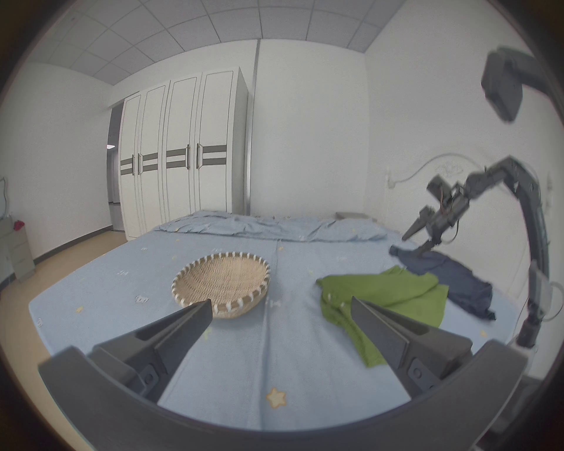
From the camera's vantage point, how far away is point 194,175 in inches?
51.75

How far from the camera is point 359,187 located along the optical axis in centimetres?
188.6

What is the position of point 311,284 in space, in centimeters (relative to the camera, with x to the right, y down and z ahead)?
(10.3, 20.0, 50.0)

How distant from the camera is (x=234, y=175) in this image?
142.9 cm

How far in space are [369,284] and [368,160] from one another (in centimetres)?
191.7

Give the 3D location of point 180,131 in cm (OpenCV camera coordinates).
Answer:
(-100.3, -94.1, 118.7)

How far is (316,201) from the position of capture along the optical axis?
6.319 feet

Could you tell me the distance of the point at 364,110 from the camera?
5.209 ft

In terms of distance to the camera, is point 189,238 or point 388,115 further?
point 388,115

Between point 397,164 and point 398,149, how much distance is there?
0.153m

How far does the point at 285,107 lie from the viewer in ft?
5.286

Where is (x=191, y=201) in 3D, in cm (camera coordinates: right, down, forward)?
(-90.9, -24.7, 138.4)

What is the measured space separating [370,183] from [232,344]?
6.859 feet

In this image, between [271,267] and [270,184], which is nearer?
[271,267]

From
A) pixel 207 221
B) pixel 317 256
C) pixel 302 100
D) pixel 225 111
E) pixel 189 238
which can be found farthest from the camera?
pixel 302 100

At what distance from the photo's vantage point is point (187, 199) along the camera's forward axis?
137.7 centimetres

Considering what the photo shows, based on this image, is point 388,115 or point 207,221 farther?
point 388,115

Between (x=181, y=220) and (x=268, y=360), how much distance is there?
1.149 m

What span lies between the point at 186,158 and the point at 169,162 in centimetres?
22.6

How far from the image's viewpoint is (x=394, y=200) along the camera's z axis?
1.221m

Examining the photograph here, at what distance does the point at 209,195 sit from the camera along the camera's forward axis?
137.6 cm

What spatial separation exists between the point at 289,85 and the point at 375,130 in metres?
1.221

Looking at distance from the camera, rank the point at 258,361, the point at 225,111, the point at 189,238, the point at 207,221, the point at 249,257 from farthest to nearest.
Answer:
1. the point at 225,111
2. the point at 207,221
3. the point at 189,238
4. the point at 249,257
5. the point at 258,361
